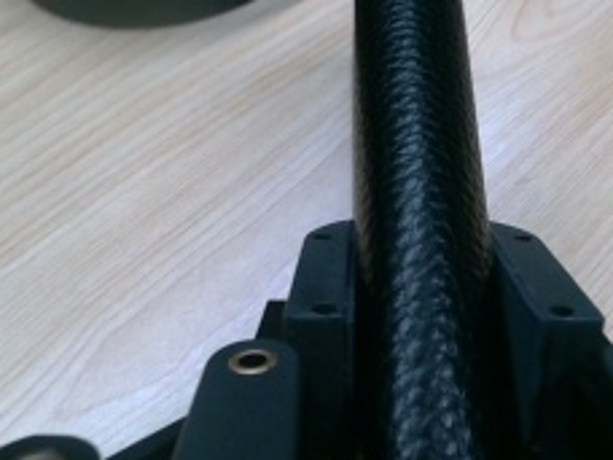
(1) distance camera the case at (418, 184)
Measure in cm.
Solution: Depth: 9.0 cm.
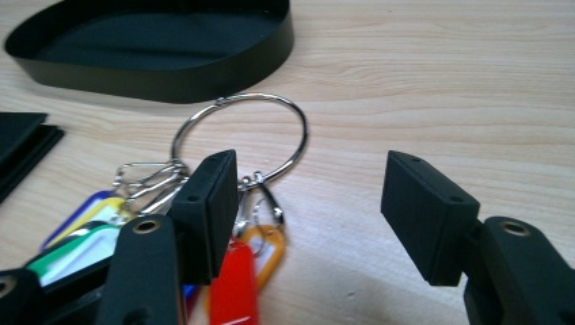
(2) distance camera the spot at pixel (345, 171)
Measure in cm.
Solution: Depth: 16.5 cm.
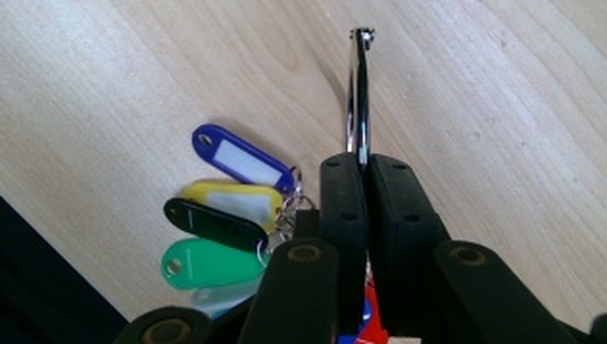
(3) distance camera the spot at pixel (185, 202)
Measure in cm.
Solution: Depth: 18.6 cm.
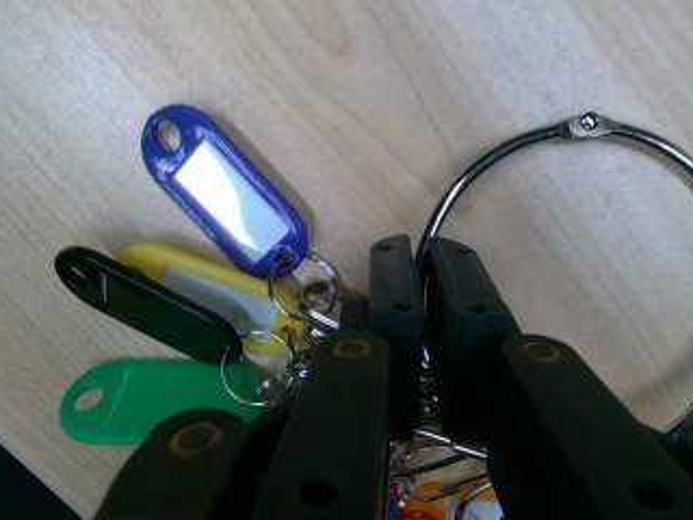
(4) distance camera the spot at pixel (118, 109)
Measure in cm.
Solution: Depth: 11.6 cm.
